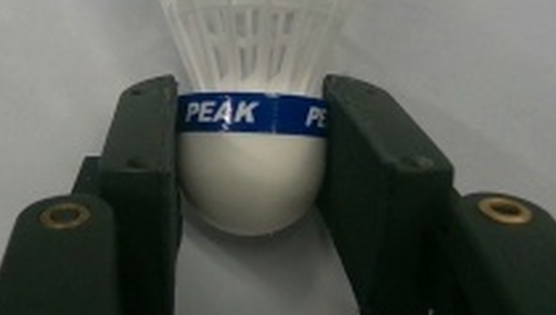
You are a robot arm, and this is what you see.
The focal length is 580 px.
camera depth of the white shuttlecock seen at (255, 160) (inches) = 3
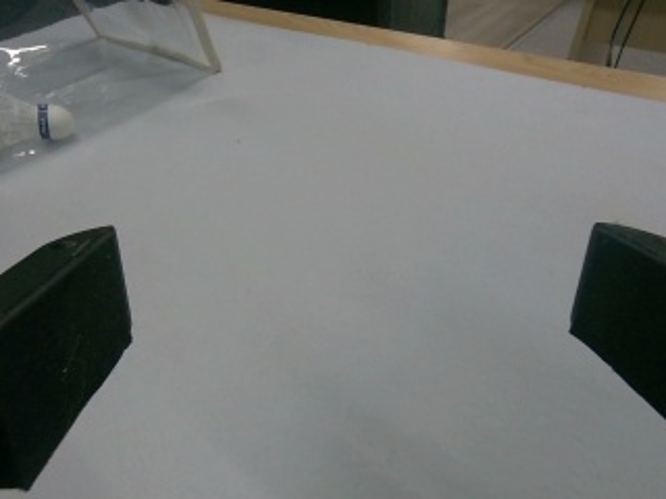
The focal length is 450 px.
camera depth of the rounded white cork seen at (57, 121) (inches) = 13
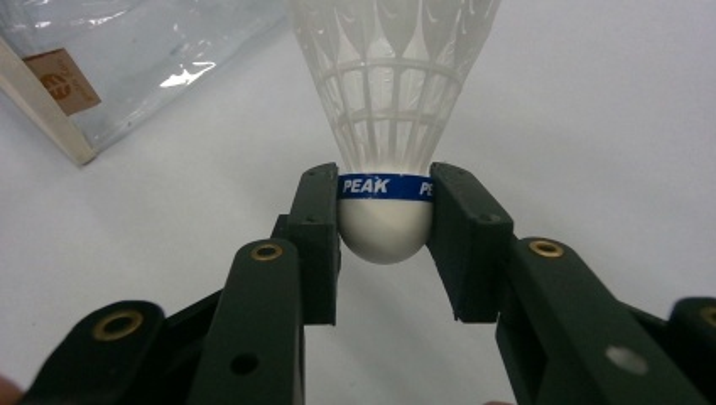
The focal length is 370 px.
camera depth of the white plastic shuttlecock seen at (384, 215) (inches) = 3
